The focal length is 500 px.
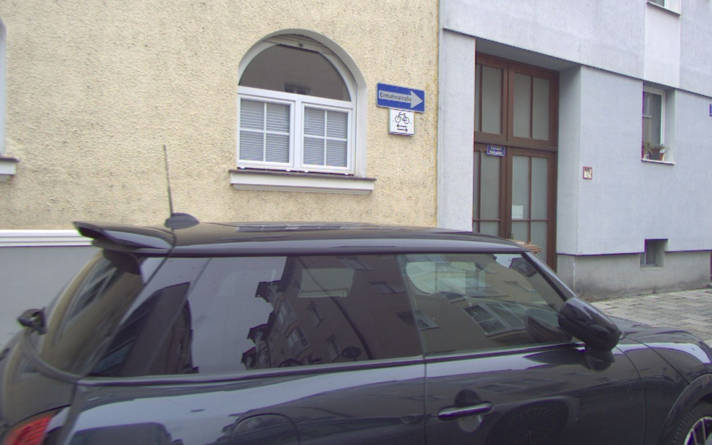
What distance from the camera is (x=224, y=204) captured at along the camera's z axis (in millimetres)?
5396

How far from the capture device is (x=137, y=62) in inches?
191

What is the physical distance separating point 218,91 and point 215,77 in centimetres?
15

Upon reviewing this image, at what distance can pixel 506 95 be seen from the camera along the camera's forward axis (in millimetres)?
8185

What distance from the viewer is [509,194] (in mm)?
8465

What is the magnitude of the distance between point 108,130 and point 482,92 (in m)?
5.51

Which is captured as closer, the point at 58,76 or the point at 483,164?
the point at 58,76

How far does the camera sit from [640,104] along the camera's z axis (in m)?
10.6

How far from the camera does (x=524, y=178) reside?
868cm

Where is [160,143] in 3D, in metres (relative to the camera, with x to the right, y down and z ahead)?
(-1.97, -0.76, 4.98)

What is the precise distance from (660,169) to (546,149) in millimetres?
2814

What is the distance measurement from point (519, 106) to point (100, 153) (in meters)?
6.59

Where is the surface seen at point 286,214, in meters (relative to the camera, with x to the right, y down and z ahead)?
(-0.80, -0.09, 5.80)

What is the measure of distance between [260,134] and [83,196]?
206cm

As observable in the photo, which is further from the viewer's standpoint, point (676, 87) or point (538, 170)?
point (676, 87)

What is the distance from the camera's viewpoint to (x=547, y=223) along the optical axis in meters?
8.95

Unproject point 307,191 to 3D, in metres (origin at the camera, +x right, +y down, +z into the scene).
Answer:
(-0.58, -0.36, 5.93)

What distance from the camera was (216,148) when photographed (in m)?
5.30

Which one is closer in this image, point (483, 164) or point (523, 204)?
point (483, 164)

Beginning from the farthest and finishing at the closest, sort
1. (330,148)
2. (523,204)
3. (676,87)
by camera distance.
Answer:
1. (676,87)
2. (523,204)
3. (330,148)

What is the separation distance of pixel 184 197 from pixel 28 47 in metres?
1.88

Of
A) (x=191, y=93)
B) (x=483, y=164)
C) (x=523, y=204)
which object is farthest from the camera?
(x=523, y=204)

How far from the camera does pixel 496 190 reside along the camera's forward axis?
8167 millimetres
